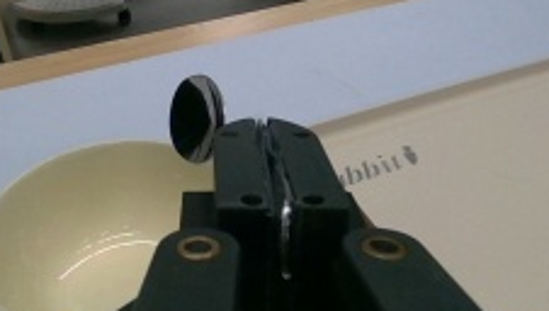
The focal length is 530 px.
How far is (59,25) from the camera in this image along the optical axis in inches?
75.33

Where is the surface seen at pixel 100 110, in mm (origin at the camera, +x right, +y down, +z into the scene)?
(-142, -37, 416)

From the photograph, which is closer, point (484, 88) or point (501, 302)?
point (501, 302)

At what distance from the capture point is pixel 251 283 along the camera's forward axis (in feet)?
0.274

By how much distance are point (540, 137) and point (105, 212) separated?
0.311 m

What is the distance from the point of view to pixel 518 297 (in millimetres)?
290

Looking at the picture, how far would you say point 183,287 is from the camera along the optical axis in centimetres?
6.4

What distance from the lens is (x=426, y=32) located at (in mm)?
540

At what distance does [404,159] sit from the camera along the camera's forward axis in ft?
1.238

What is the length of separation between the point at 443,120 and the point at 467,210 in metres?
0.098

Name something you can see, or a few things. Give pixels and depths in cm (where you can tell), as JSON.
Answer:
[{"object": "cream bowl", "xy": [83, 239], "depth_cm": 27.3}, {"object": "spoon", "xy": [195, 115]}]

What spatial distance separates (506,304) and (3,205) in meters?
0.254

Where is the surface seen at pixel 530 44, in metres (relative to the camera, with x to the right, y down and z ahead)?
(0.239, -0.105, 0.524)

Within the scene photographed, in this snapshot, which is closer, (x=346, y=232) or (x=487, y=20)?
(x=346, y=232)

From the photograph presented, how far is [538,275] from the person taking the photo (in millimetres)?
302

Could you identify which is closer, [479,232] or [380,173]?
[479,232]

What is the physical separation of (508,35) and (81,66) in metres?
0.423

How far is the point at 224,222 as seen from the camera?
8.1cm
